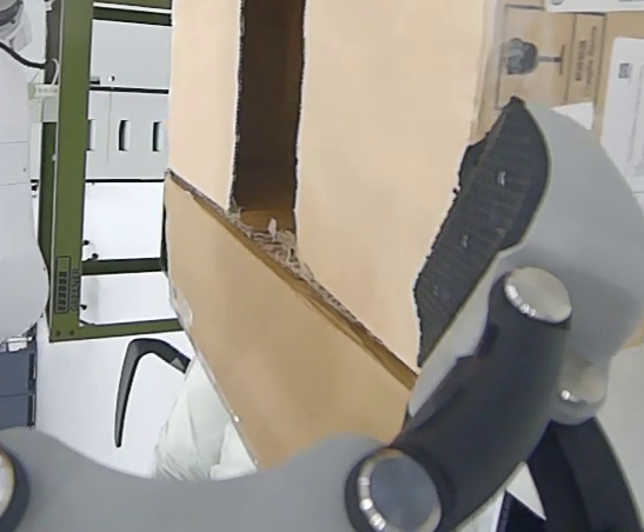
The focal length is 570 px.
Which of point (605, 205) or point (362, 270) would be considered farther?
point (362, 270)

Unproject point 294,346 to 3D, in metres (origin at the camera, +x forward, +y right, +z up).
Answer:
(0.293, -0.015, -0.039)

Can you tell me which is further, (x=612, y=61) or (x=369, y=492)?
(x=612, y=61)

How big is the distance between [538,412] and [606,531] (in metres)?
0.02

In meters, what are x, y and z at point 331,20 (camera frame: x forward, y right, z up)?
(0.238, 0.005, 0.107)

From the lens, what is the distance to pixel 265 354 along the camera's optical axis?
1.054 feet

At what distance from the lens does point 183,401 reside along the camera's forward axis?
0.99m

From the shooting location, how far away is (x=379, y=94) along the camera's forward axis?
0.714 ft

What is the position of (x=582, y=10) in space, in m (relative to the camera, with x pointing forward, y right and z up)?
(0.188, 0.088, 0.084)

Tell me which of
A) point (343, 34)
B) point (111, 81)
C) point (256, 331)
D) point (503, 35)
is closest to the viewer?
point (503, 35)

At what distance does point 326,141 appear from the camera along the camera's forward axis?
10.14 inches

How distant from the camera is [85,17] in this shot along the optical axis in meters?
0.86

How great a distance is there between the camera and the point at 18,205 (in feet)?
1.92

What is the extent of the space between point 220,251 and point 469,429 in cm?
29.7

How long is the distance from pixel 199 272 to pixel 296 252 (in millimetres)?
122

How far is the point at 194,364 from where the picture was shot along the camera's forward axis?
98.1 centimetres

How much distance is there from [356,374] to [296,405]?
6.0 cm

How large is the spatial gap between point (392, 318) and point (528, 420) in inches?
6.09

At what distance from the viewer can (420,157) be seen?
0.665 ft

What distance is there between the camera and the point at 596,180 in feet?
0.29

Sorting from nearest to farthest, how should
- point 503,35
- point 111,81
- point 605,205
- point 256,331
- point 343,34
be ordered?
point 605,205
point 503,35
point 343,34
point 256,331
point 111,81

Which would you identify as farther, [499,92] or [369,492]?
[499,92]
